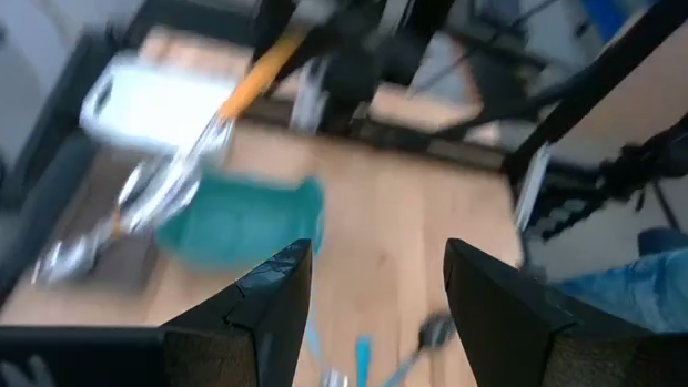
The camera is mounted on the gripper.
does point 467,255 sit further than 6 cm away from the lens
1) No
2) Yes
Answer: 2
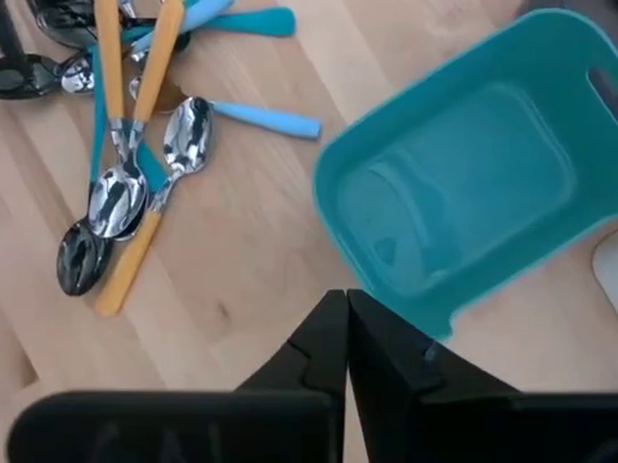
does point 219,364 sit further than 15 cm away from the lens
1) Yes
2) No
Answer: 1
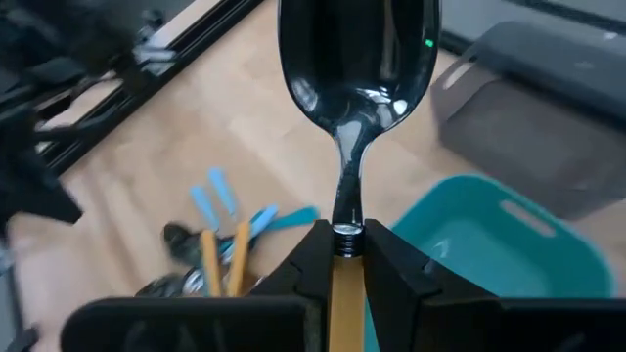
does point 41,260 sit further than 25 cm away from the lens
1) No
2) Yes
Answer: 2
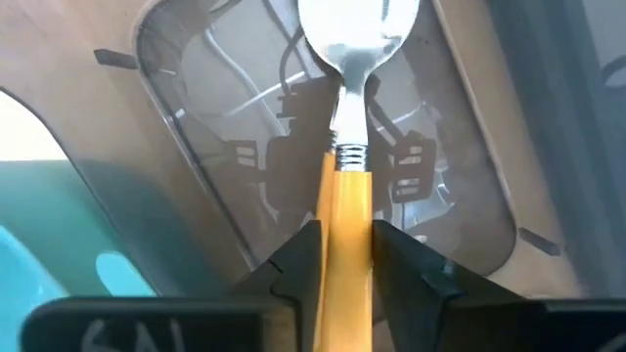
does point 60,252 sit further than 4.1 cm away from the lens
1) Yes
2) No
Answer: 1
